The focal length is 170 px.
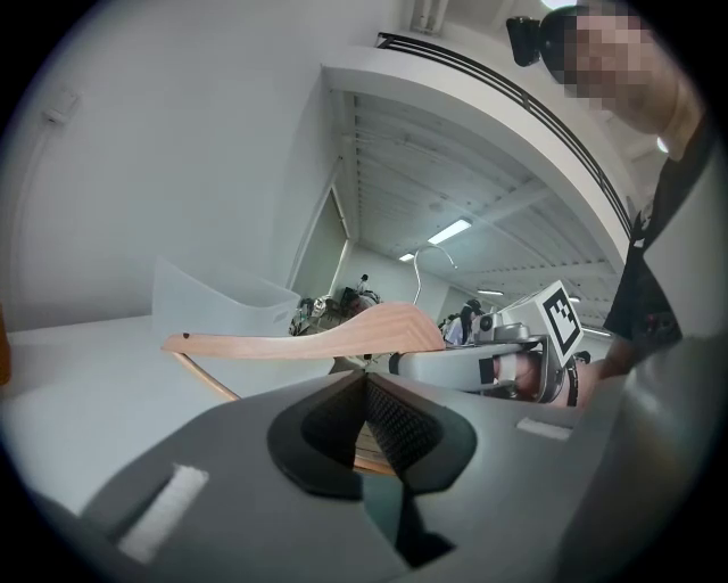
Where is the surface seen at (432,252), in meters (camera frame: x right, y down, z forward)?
(1.865, -1.010, 4.407)

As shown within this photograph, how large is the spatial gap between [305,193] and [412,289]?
4317 millimetres

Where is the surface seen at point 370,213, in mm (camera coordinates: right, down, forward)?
(144, -1714, 3679)

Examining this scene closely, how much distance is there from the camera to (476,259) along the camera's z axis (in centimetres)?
366.5

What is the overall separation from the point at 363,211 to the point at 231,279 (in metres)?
3.644

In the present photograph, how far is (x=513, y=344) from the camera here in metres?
0.111

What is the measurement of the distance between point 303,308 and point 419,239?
3112 mm

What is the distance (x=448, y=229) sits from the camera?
2.289 meters

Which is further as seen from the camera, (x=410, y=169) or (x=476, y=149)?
(x=410, y=169)

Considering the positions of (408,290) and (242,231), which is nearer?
(242,231)

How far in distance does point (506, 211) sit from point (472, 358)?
7.976 ft

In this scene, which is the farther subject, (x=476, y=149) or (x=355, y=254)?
(x=355, y=254)

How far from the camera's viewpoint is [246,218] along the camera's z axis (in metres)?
0.859

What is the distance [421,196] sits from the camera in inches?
93.18

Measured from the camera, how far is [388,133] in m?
1.429

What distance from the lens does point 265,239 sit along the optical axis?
1148 mm

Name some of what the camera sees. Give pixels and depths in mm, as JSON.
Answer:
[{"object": "pale box", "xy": [217, 302], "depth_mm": 256}]

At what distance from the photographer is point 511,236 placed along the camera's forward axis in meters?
2.150
